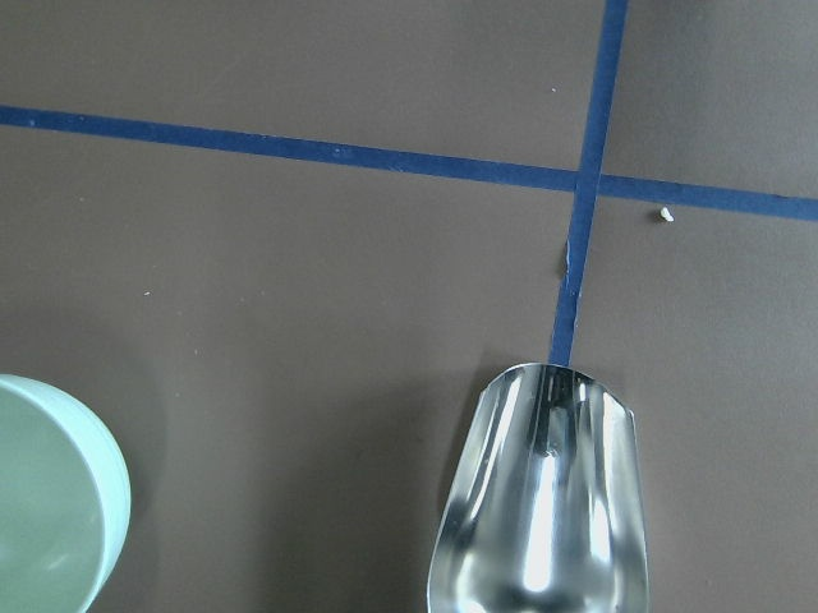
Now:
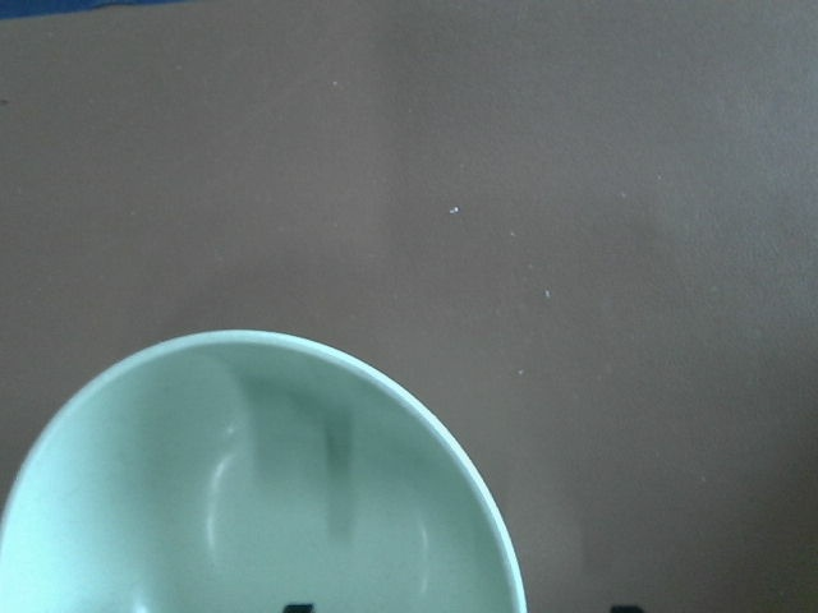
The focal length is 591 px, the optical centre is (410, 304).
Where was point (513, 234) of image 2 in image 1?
[180, 313]
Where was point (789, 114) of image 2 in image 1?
[335, 268]
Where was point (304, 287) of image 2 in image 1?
[55, 327]
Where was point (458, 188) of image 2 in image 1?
[151, 280]
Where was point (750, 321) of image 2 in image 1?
[301, 382]
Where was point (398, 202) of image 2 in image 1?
[115, 283]
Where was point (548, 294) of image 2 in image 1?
[197, 352]
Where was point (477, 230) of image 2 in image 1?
[160, 308]
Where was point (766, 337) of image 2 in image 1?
[307, 392]
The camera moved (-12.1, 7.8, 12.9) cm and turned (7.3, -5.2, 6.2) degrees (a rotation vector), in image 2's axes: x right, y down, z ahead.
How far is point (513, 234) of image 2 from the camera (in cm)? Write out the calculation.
Same point in image 1: (180, 313)
Lens distortion: small
Corrected for the turn = (180, 313) rotated by (-7.3, 5.2, -6.2) degrees = (244, 409)
Disparity in x = 244 - 513 = -269 px
Pixels from centre = 244 - 410 = -166 px
Depth = (focal length * move right - pixels from centre * move ahead) / disparity = (591 * (-12.1) - (-166) * 12.9) / (-269) = (-7151.1 - (-2141.4)) / (-269) = -5009.7 / (-269) = 18.6 cm
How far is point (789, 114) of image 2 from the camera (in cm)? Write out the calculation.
Same point in image 1: (335, 268)
Lens distortion: small
Corrected for the turn = (335, 268) rotated by (-7.3, 5.2, -6.2) degrees = (390, 349)
Disparity in x = 390 - 789 = -399 px
Pixels from centre = 390 - 410 = -20 px
Depth = (focal length * move right - pixels from centre * move ahead) / disparity = (591 * (-12.1) - (-20) * 12.9) / (-399) = (-7151.1 - (-258)) / (-399) = -6893.1 / (-399) = 17.3 cm
